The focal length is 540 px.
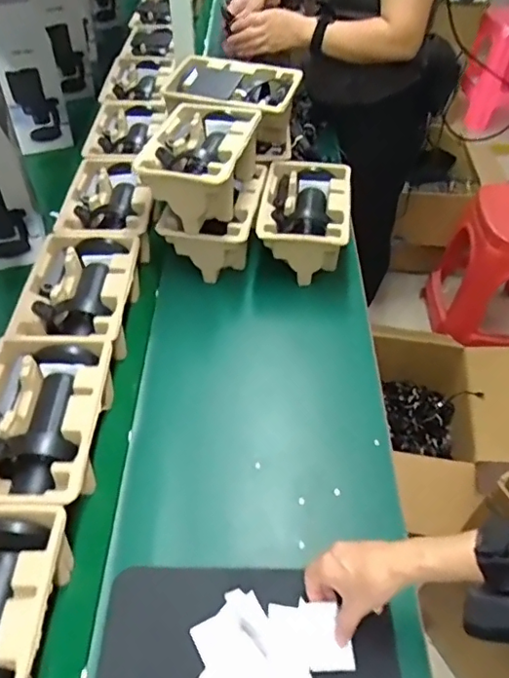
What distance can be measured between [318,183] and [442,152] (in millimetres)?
1342

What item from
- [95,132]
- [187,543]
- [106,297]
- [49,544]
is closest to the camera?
[49,544]

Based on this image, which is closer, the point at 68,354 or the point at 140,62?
the point at 68,354

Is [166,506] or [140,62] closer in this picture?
[166,506]

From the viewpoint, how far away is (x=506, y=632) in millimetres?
410

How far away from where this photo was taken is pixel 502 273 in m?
1.597

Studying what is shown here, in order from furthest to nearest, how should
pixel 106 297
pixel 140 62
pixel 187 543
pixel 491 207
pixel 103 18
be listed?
pixel 103 18, pixel 491 207, pixel 140 62, pixel 106 297, pixel 187 543

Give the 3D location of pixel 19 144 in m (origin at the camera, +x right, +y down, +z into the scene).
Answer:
(-0.528, -0.436, 1.218)

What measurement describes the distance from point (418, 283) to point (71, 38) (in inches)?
51.59

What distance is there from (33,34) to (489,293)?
1378 mm

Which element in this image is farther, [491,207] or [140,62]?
[491,207]

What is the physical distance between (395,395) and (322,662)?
3.670 feet

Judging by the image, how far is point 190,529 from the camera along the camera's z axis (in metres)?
0.668

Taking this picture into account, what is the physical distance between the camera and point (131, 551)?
0.645 m

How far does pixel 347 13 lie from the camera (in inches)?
42.70

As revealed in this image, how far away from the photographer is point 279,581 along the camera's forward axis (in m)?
0.598

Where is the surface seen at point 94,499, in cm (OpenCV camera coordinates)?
(-20.1, 20.1, 68.1)

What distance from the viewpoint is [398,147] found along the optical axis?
156.1cm

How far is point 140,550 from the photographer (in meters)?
0.646

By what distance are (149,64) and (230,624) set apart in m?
1.264

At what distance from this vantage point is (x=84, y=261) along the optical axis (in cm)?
84.4

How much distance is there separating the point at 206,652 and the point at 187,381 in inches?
14.09

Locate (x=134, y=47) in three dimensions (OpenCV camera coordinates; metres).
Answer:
(-0.309, -0.748, 1.393)
